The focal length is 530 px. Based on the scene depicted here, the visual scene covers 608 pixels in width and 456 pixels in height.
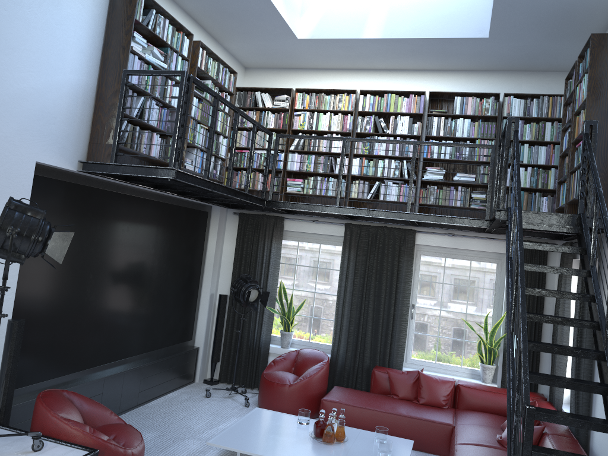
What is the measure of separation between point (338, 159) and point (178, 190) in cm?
229

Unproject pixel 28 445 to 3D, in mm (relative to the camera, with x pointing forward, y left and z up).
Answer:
(3398, 1781, -1538)

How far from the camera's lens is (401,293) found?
6.69 meters

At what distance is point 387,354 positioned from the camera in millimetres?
6643

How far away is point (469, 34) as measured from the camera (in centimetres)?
589

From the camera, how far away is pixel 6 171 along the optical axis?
3901 millimetres

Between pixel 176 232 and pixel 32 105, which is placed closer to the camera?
pixel 32 105

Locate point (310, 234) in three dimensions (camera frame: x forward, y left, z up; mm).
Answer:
(7376, -96, -392)

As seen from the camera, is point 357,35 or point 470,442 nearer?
point 470,442

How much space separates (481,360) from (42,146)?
540 cm

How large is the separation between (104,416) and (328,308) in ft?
11.7

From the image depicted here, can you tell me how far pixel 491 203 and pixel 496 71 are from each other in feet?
5.64

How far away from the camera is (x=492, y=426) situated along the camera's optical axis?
5440mm

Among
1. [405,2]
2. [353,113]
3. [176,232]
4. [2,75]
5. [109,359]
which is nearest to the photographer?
[2,75]

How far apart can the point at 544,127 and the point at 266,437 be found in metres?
4.68

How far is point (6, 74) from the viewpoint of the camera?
382cm

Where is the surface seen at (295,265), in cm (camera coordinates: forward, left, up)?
(739, 11, -83)

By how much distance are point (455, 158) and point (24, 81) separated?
15.7ft

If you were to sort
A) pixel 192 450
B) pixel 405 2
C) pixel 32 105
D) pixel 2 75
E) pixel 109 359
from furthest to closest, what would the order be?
pixel 405 2 > pixel 109 359 > pixel 192 450 > pixel 32 105 > pixel 2 75

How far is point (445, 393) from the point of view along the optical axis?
6.01 metres

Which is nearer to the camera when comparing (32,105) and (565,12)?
(32,105)

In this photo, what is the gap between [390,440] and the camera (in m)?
4.73

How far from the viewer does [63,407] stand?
3785 mm
